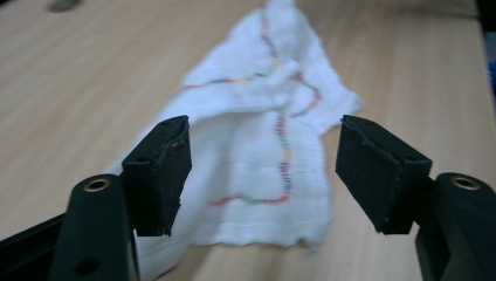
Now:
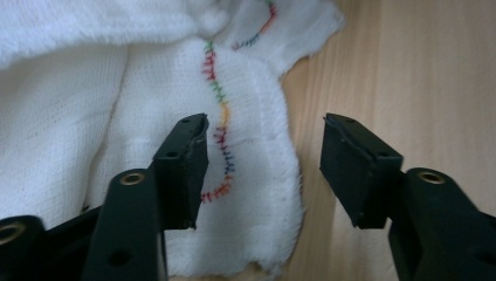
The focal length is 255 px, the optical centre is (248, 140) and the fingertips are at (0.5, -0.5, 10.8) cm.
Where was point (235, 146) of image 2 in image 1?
[292, 174]
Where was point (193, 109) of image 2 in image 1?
[269, 151]
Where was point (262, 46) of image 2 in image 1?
[310, 116]
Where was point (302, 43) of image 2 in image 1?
[335, 117]
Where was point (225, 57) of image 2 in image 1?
[287, 122]
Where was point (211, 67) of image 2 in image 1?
[279, 127]
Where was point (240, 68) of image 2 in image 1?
[296, 129]
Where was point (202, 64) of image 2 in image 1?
[274, 125]
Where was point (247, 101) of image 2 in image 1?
[300, 149]
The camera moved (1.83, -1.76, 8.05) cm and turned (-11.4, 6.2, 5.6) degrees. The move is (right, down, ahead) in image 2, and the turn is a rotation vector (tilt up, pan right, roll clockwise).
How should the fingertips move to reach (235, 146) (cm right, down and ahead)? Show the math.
Same point in image 1: (292, 174)
Lens distortion: small
Corrected for the turn = (292, 174) rotated by (11.4, -6.2, -5.6) degrees = (264, 120)
Disparity in x = 264 − 235 = 29 px
Pixels from centre = 264 − 248 = 16 px
Depth = (focal length × move right − pixels from centre × move ahead) / disparity = (255 × 1.83 − 16 × 8.05) / 29 = (466.65 − 128.8) / 29 = 337.85 / 29 = 11.7 cm
Right of the camera = (x − centre x) × depth / focal length = (235 − 248) × 11.7 / 255 = -0.6 cm
Down from the camera = (y − centre y) × depth / focal length = (146 − 140) × 11.7 / 255 = 0.3 cm
From the fingertips = (right, down, depth) − fingertips = (-0.6, 0.3, 11.7) − (0.5, -0.5, 10.8) = (-1.1, 0.8, 0.9) cm
Between the fingers? maybe
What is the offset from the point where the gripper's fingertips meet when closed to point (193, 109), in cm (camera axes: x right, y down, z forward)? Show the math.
Same point in image 1: (269, 151)
Lens distortion: small
Corrected for the turn = (269, 151) rotated by (11.4, -6.2, -5.6) degrees = (240, 99)
Disparity in x = 240 − 193 = 47 px
Pixels from centre = 240 − 248 = -8 px
Depth = (focal length × move right − pixels from centre × move ahead) / disparity = (255 × 1.83 − (-8) × 8.05) / 47 = (466.65 − (-64.4)) / 47 = 531.05 / 47 = 11.3 cm
Right of the camera = (x − centre x) × depth / focal length = (193 − 248) × 11.3 / 255 = -2.4 cm
Down from the camera = (y − centre y) × depth / focal length = (109 − 140) × 11.3 / 255 = -1.4 cm
From the fingertips = (right, down, depth) − fingertips = (-2.4, -1.4, 11.3) − (0.5, -0.5, 10.8) = (-2.9, -0.9, 0.5) cm
Between the fingers? maybe
